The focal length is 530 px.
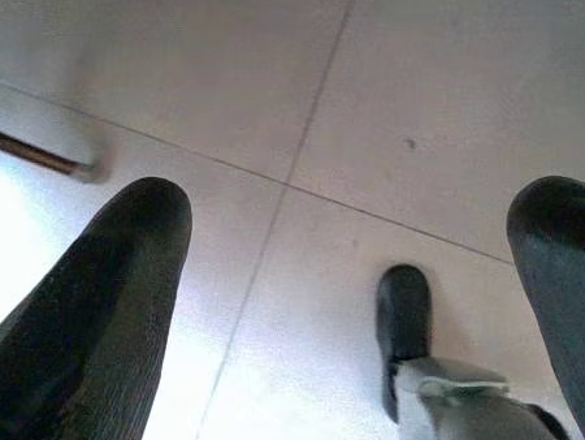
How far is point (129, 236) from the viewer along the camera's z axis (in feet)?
0.261

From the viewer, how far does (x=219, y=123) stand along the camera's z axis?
2.153 ft

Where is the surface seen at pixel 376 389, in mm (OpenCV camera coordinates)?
(103, 206, 653)

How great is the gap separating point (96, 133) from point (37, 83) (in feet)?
0.336

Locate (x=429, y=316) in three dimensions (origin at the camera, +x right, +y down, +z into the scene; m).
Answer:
(0.165, 0.116, 0.636)

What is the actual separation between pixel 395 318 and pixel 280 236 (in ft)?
0.557

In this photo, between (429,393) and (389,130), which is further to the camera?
(389,130)

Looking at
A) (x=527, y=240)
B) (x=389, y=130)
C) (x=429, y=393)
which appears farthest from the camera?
(x=389, y=130)

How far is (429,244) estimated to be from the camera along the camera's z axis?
2.112 ft

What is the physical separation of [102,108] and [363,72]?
13.03 inches

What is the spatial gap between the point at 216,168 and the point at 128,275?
0.594 m

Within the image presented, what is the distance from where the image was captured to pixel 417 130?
640mm

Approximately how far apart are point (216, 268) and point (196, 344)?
9.7 cm

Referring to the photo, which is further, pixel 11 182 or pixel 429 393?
pixel 11 182

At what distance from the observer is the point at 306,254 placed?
65.5 cm

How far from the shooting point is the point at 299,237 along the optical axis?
0.654 meters

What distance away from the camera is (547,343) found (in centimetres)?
9.4

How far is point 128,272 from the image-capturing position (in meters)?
0.072

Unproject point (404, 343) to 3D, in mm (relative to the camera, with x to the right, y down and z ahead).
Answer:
(131, 142, 616)

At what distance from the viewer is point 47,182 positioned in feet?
2.220

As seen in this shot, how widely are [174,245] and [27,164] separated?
2.184 feet

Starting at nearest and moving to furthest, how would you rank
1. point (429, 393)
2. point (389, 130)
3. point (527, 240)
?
point (527, 240), point (429, 393), point (389, 130)
